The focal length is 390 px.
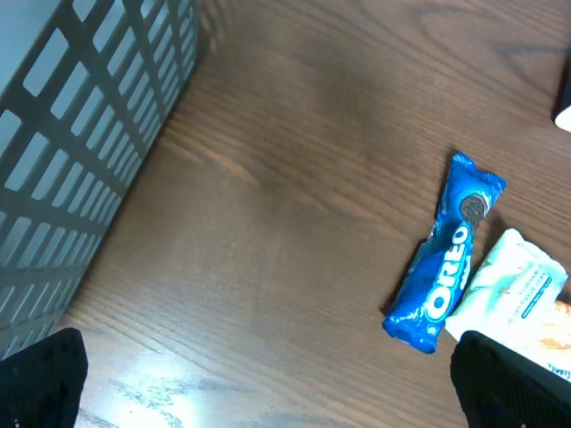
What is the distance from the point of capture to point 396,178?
0.40 m

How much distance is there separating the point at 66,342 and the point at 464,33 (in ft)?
1.61

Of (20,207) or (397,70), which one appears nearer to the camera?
(20,207)

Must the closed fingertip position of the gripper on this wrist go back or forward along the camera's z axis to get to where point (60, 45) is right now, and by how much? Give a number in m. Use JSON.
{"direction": "forward", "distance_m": 0.050}

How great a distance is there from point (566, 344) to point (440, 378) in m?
0.12

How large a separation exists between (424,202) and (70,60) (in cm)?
34.2

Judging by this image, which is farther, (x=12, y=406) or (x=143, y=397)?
(x=143, y=397)

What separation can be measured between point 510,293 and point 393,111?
8.26 inches

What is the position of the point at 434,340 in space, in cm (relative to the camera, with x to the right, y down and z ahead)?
(13.6, 11.6, 35.9)

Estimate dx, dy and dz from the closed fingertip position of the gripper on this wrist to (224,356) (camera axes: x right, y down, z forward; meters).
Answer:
(-0.051, 0.098, 0.259)

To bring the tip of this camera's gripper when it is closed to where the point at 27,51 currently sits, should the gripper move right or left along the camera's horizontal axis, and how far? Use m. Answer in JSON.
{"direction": "left", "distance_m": 0.083}

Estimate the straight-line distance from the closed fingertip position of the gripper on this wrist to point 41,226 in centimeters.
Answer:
16.5

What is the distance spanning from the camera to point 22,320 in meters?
0.23

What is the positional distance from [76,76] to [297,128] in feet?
0.84

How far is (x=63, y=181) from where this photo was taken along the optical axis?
197 millimetres

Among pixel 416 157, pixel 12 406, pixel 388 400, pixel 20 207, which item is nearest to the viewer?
pixel 12 406

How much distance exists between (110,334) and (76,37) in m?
0.28

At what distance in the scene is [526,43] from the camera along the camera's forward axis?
1.471ft

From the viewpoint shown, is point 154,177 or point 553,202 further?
point 553,202

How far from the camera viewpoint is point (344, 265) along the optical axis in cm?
38.2

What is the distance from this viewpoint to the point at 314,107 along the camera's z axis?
40.4 cm

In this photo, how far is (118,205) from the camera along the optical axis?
1.082 ft

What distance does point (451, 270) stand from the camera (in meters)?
0.35

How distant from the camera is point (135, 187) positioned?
368mm

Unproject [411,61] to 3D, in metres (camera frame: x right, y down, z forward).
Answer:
(0.136, -0.167, 0.427)

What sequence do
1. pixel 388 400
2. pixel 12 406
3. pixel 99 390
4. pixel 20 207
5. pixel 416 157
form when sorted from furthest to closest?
pixel 416 157
pixel 388 400
pixel 99 390
pixel 20 207
pixel 12 406

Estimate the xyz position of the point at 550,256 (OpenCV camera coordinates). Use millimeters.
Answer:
(273, 44, 410)
